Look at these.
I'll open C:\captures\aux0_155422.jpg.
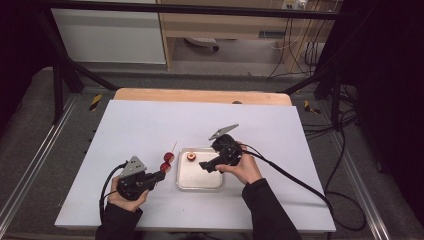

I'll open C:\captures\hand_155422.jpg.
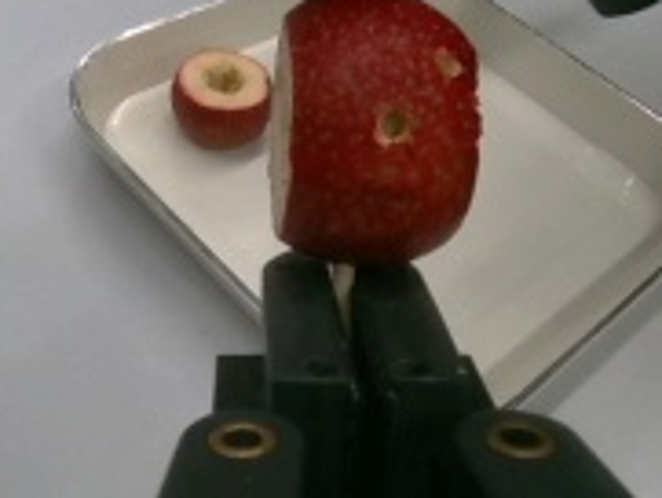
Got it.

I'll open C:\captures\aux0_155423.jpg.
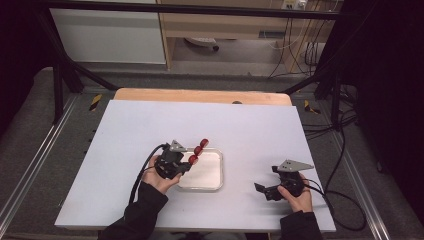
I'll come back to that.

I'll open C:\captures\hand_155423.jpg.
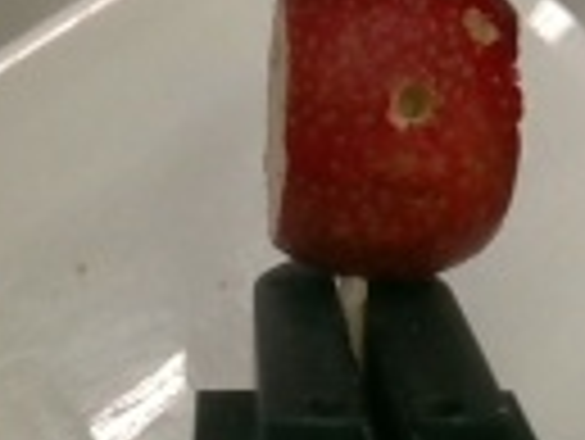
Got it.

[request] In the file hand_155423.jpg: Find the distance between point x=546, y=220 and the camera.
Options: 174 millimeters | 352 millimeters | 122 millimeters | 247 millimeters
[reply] 174 millimeters
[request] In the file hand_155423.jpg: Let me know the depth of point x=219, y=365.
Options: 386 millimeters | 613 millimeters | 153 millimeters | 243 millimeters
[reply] 153 millimeters
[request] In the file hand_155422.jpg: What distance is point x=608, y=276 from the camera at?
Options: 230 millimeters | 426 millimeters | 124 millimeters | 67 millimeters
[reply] 230 millimeters
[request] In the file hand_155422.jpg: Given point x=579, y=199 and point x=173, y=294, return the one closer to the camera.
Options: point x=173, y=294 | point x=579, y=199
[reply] point x=173, y=294
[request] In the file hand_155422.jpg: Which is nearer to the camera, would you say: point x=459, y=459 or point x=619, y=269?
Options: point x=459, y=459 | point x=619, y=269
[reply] point x=459, y=459
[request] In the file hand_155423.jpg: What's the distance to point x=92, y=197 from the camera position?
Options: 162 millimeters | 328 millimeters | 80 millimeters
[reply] 162 millimeters
